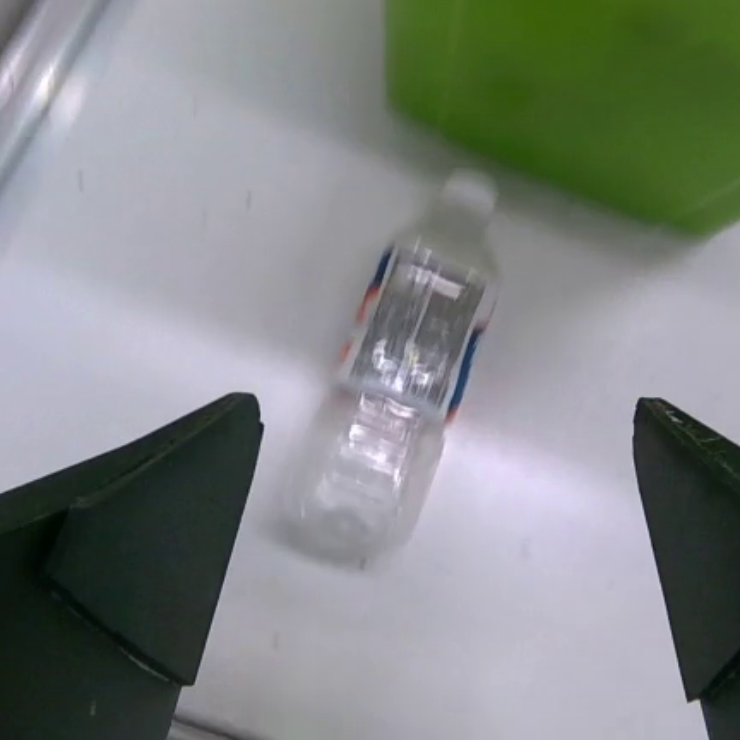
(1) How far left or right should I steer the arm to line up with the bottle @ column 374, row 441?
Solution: Left 0.039 m.
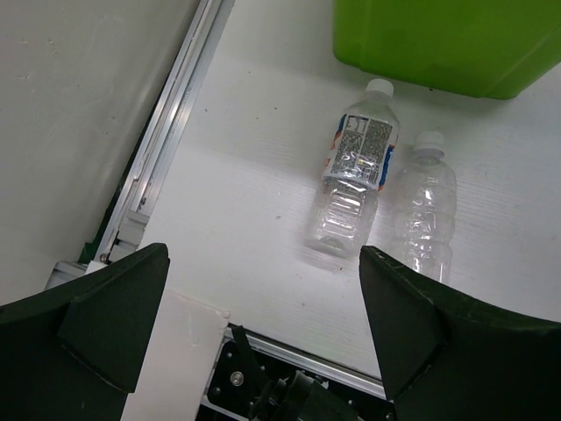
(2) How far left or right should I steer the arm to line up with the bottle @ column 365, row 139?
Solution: Right 0.096 m.
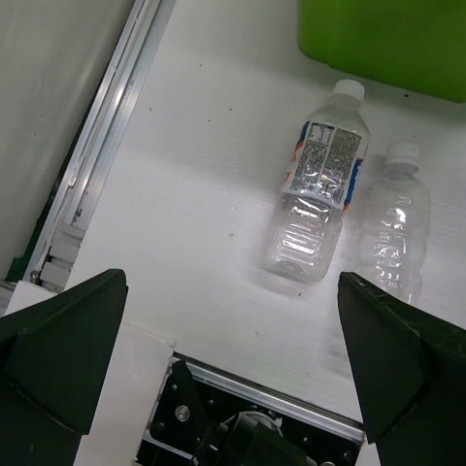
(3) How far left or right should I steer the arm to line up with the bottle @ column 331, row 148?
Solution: Right 0.082 m.
